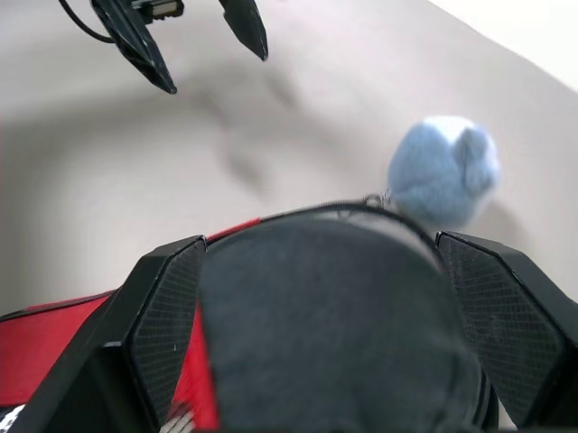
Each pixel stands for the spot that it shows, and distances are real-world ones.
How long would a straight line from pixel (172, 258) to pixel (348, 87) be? 333 millimetres.
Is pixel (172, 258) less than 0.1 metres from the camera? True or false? True.
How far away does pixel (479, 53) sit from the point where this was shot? 448 millimetres.
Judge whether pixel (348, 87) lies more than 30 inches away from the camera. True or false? False.
